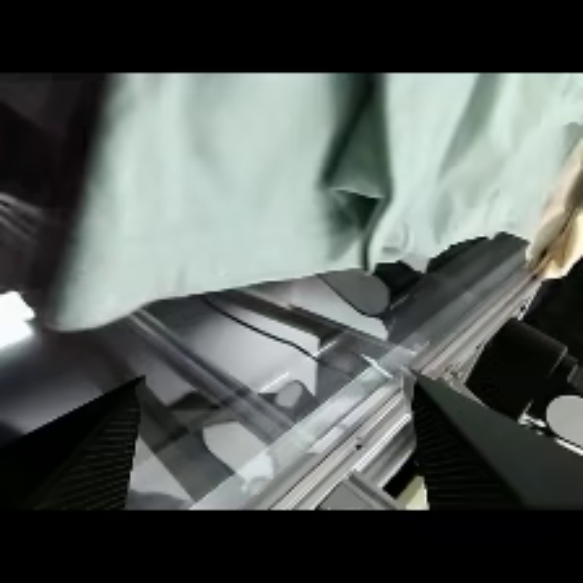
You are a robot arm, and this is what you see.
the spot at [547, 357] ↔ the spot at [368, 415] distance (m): 0.297
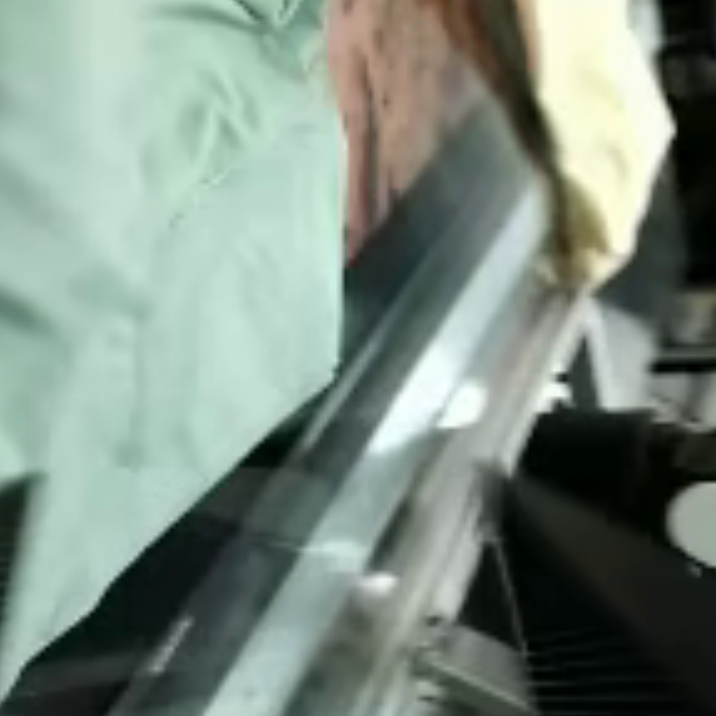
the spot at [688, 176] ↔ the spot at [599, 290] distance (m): 1.046
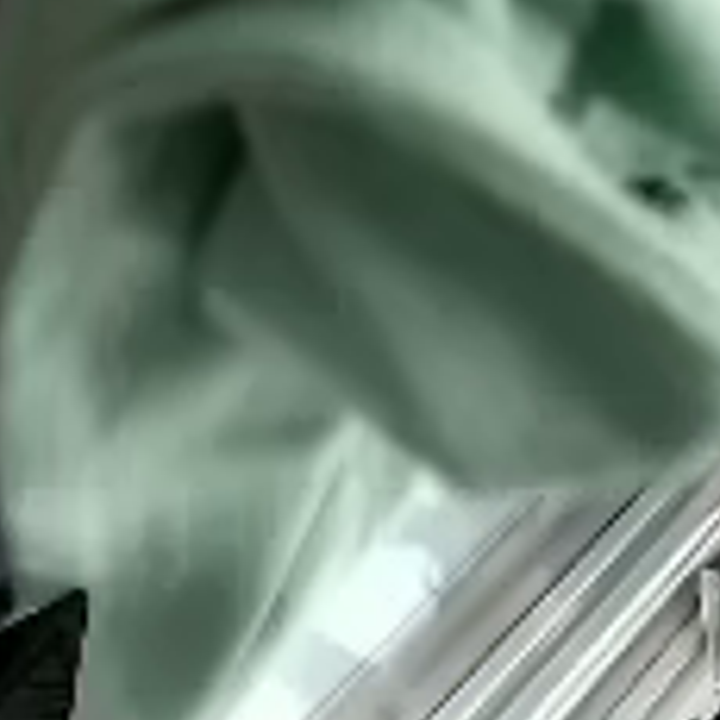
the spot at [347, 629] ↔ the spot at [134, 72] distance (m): 0.169
